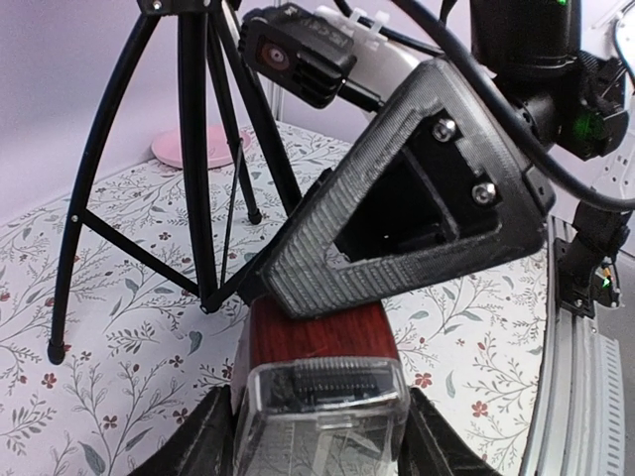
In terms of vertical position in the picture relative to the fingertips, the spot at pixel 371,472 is further down.
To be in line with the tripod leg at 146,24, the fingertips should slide 97 mm to the left.
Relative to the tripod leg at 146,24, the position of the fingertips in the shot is lower.
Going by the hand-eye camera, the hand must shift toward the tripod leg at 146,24 up.
